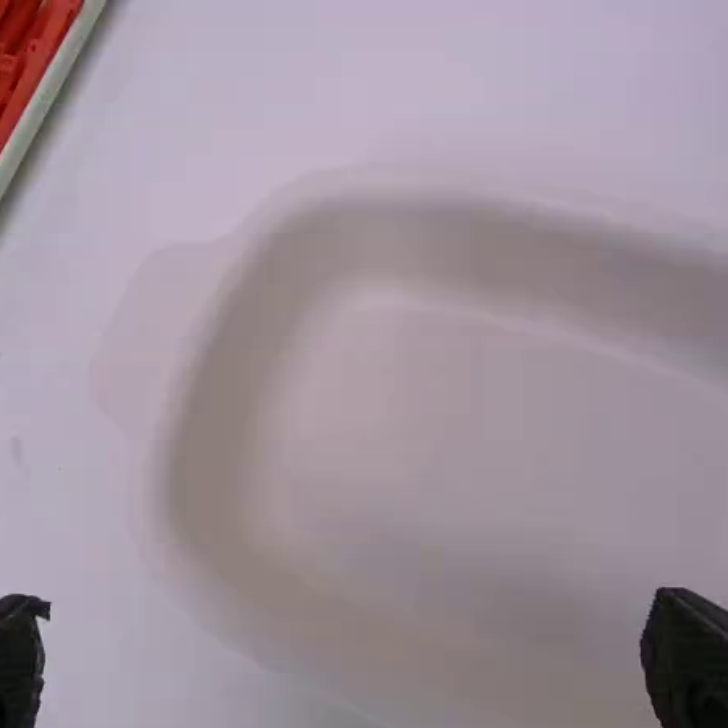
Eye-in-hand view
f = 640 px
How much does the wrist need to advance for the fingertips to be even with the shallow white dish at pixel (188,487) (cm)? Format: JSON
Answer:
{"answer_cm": 8.3}
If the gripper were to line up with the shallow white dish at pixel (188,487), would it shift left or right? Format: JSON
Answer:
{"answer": "left"}
